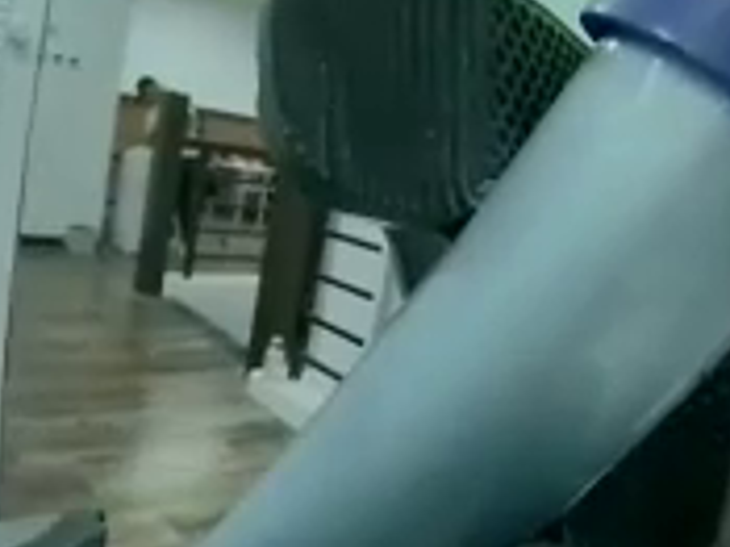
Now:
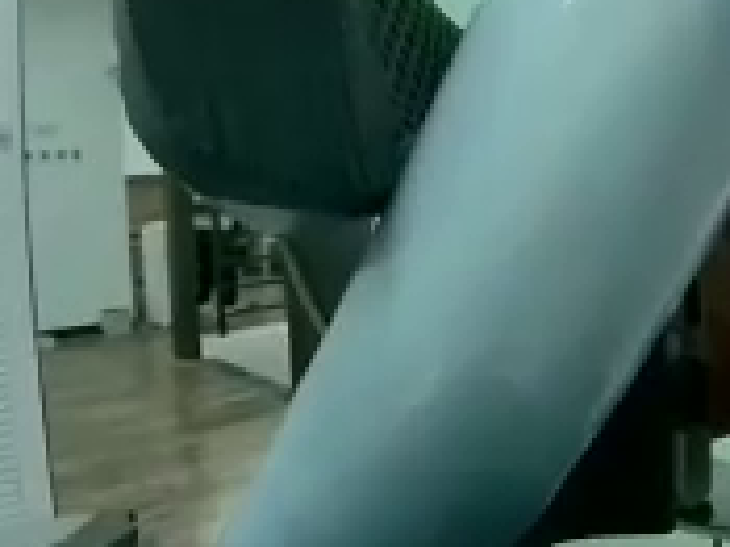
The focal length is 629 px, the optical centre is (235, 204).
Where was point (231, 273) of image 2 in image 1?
[202, 209]
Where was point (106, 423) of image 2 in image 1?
[56, 346]
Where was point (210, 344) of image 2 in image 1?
[172, 282]
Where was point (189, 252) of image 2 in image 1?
[171, 183]
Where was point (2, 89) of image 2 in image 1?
out of view
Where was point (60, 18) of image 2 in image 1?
out of view
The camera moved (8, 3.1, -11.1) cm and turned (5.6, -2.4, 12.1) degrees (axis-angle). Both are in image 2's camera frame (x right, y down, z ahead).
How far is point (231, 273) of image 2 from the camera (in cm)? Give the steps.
Match in image 1: (202, 209)
Lens distortion: small
With the camera's turn undone = (202, 209) rotated by (-5.6, 2.4, -12.1) degrees = (236, 274)
Parallax in x = 236 - 231 = 5 px, too small to triangulate
Depth: about 468.2 cm
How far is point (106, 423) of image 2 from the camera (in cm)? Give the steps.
Match in image 1: (56, 346)
Lens distortion: too large to triangulate
Depth: about 298.7 cm
